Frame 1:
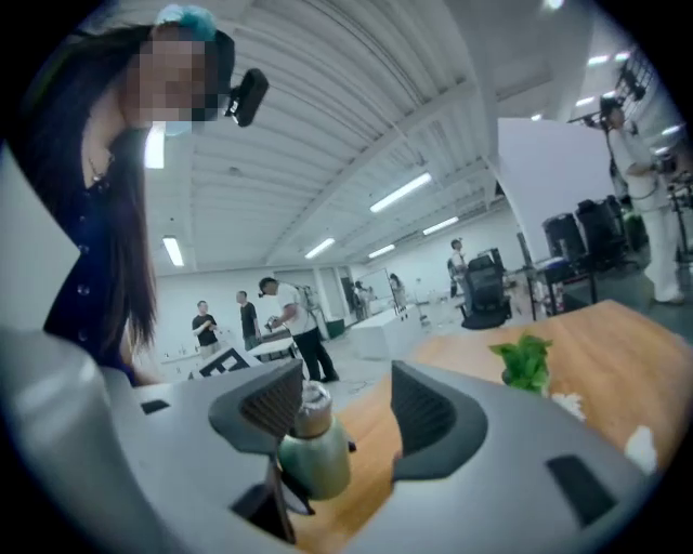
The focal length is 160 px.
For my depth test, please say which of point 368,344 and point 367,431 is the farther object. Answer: point 368,344
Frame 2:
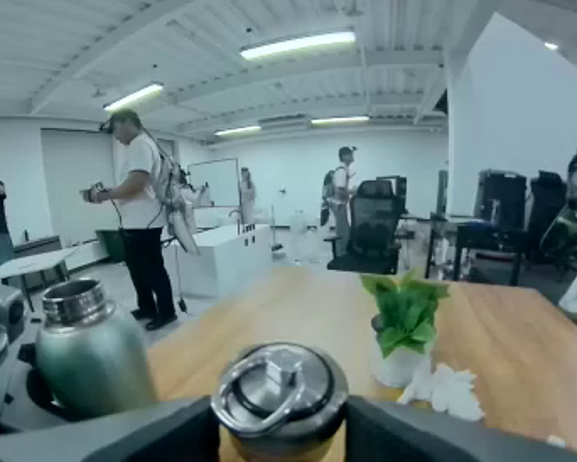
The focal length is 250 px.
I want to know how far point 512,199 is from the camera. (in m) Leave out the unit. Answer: 2.34
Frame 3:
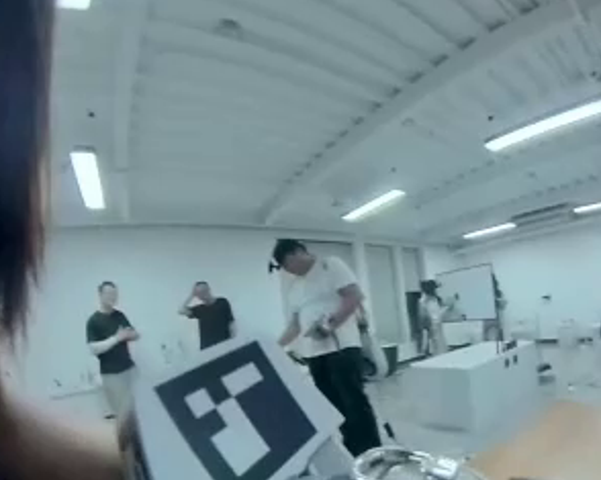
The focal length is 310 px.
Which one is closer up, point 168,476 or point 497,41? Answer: point 168,476
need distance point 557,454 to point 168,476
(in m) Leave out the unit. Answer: 0.70
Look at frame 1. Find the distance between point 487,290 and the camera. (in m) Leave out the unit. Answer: 1.65
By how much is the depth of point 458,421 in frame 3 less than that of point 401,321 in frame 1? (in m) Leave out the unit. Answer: 0.78
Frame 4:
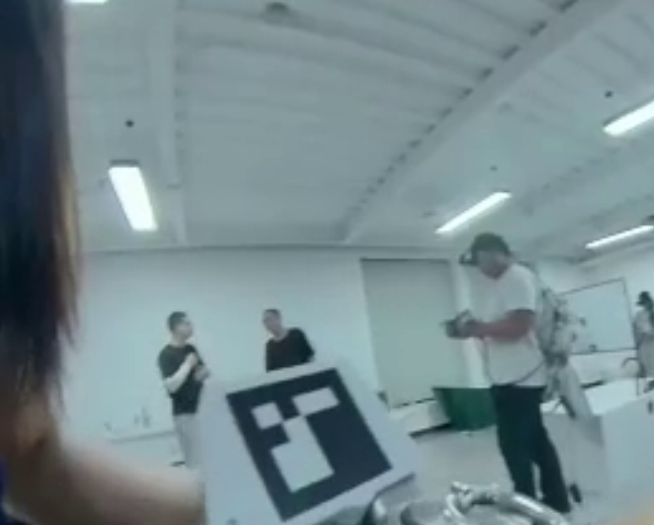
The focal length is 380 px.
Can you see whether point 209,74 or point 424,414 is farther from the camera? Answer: point 424,414
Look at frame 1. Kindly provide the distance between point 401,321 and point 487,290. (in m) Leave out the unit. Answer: 1.62
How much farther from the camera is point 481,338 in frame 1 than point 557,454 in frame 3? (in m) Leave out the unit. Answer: 0.25
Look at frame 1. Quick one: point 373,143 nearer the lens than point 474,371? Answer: no
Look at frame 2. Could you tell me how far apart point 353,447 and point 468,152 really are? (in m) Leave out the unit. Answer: 3.42
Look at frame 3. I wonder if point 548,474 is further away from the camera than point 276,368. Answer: yes
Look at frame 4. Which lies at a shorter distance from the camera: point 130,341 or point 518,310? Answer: point 518,310
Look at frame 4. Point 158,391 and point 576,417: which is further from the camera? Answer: point 158,391
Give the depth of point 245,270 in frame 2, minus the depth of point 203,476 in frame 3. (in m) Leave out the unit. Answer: 3.06
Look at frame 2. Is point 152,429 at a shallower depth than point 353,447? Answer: yes
